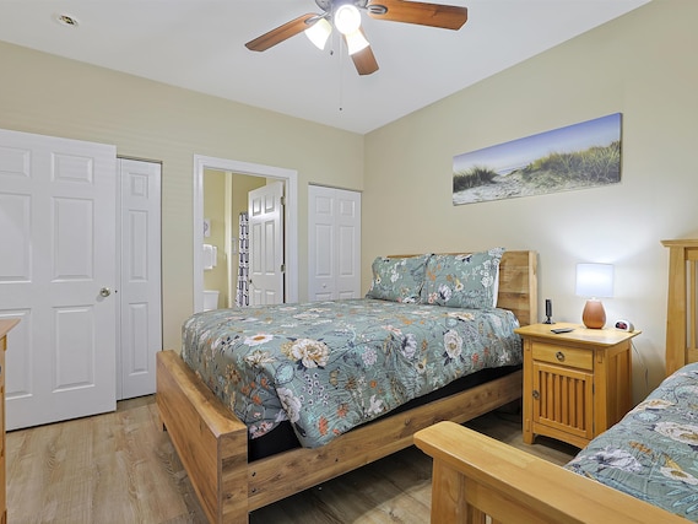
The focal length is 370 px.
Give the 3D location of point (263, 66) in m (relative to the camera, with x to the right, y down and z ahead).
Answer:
(-0.70, -1.60, 3.10)

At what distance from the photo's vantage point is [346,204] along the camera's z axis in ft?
15.1

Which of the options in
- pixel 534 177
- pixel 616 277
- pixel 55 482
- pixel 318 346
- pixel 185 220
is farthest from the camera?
pixel 185 220

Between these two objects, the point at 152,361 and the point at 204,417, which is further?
the point at 152,361

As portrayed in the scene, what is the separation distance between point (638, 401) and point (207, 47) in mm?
3893

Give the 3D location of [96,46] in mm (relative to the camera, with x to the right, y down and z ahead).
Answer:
(-1861, -1596, 2841)

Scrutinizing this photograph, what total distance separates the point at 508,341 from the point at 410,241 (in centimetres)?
172

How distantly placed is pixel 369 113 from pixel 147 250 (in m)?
2.57

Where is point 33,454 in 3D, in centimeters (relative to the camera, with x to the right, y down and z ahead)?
(-189, 116, 233)

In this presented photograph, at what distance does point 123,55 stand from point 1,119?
96 cm

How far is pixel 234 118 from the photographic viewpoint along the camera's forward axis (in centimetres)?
376

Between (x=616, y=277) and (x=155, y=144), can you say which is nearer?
(x=616, y=277)

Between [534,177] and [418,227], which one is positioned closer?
[534,177]

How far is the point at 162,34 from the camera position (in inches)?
106

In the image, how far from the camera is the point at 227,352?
66.1 inches

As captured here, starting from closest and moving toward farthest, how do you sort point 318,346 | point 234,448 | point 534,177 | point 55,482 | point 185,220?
1. point 234,448
2. point 318,346
3. point 55,482
4. point 534,177
5. point 185,220

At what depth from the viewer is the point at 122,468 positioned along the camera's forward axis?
2.14m

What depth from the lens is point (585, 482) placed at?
622mm

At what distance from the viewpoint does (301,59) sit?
2972mm

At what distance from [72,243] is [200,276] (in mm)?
994

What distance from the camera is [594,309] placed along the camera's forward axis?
7.68 ft

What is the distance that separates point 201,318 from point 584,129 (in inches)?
114

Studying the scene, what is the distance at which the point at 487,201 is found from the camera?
322cm
